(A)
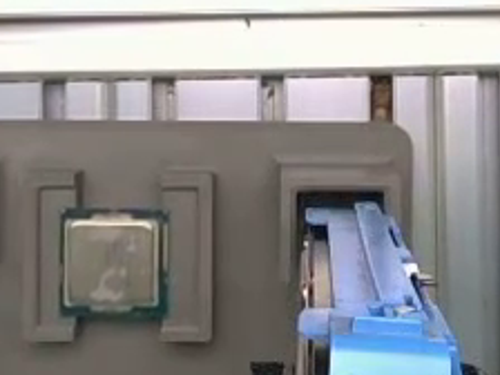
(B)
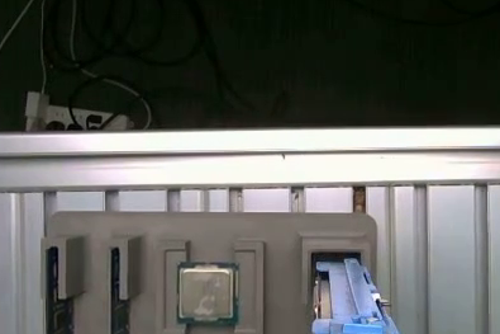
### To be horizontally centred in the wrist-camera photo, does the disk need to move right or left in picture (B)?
left

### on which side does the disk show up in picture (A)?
right

